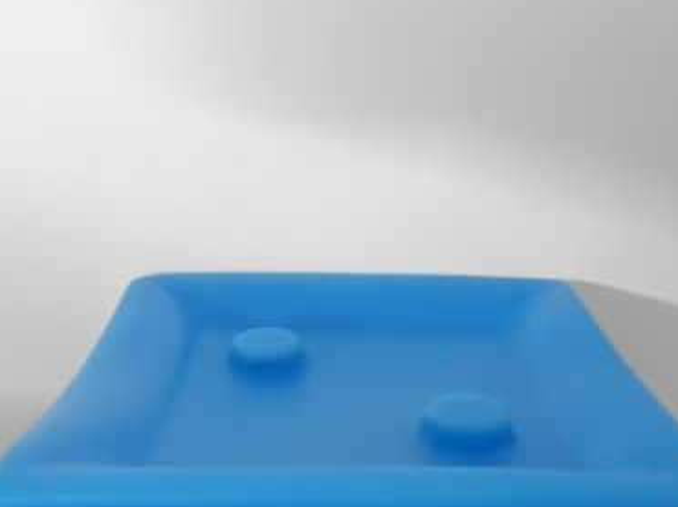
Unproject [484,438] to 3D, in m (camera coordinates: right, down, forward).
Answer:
(0.012, 0.015, 0.077)

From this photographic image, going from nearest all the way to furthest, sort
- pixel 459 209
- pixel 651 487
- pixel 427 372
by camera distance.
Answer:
pixel 651 487 < pixel 427 372 < pixel 459 209

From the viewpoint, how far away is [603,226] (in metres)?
0.113

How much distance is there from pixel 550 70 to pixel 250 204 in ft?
0.127

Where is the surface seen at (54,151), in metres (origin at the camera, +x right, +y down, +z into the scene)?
(-0.034, -0.012, 0.111)

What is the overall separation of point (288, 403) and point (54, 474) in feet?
0.073

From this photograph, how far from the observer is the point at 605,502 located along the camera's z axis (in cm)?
6.9

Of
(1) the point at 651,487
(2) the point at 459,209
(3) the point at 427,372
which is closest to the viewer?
(1) the point at 651,487

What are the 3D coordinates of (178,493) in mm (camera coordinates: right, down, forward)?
(-12, 18, 69)

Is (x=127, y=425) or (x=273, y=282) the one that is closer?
(x=127, y=425)

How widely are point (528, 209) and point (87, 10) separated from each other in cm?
5.6

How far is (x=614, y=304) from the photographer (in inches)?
4.53

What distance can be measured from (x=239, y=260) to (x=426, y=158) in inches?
1.02

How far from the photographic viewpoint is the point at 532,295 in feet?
0.353

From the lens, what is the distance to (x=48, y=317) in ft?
0.383

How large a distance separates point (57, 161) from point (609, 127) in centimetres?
6.5

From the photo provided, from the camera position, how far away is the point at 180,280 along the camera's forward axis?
0.109 m

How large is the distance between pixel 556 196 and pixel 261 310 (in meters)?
0.038

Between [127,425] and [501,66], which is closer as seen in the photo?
[127,425]

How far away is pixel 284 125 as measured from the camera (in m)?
0.110

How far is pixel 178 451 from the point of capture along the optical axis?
0.251 ft

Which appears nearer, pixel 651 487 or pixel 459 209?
pixel 651 487

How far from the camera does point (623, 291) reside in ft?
0.376
